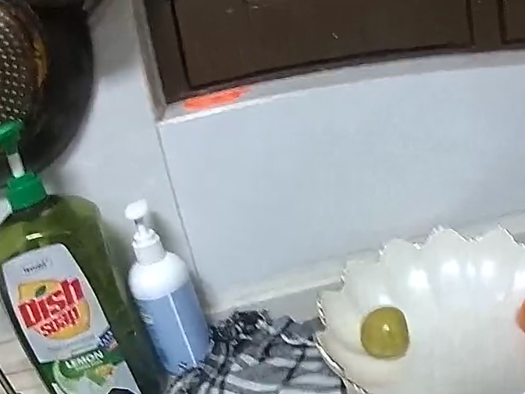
In the photo, is the white scalloped bowl at x=466, y=365 further right or further left than the green fruit at x=383, y=330?
Answer: right
Would a finger opening of 2.4 cm be too small for the green fruit at x=383, y=330? Write 1 for yes and 0 for no.
Answer: 1
